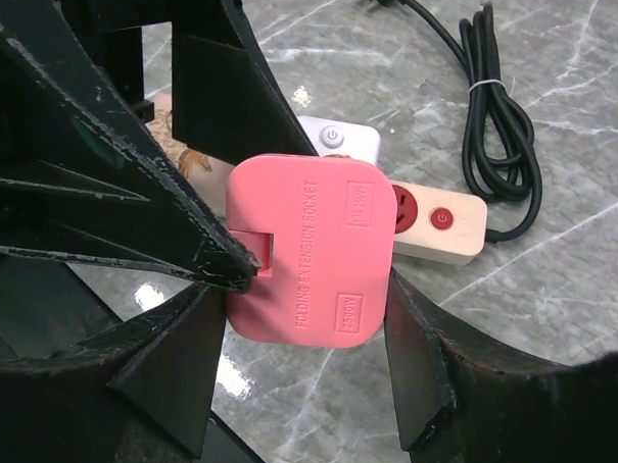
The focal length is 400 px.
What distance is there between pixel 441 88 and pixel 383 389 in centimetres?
25.2

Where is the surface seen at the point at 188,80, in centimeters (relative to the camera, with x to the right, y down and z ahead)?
(-5.1, -6.4, 17.1)

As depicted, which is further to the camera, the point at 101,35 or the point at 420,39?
the point at 420,39

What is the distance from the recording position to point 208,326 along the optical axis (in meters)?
0.122

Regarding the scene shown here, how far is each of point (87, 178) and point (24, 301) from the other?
0.868ft

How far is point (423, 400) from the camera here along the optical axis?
0.084m

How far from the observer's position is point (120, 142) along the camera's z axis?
0.099m

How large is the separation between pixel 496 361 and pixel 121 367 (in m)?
0.066

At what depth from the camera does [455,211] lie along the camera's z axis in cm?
27.9

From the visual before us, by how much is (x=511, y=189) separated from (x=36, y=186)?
290 millimetres

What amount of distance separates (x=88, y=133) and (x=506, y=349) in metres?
0.108

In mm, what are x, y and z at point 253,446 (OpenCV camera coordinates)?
(-37, 145, 271)

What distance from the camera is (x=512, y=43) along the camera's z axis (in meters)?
0.354

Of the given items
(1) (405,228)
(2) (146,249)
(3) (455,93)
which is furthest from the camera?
(3) (455,93)

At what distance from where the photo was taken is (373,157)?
230 millimetres

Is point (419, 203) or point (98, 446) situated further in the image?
point (419, 203)

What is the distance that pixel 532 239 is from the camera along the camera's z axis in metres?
0.299

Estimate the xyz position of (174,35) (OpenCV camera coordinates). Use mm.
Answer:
(-55, -80, 163)

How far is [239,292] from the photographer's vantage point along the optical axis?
0.403 feet

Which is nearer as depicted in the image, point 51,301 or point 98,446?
point 98,446

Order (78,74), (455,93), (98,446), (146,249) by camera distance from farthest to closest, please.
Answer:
(455,93), (146,249), (78,74), (98,446)

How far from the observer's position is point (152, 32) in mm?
387

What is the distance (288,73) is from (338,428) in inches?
11.51
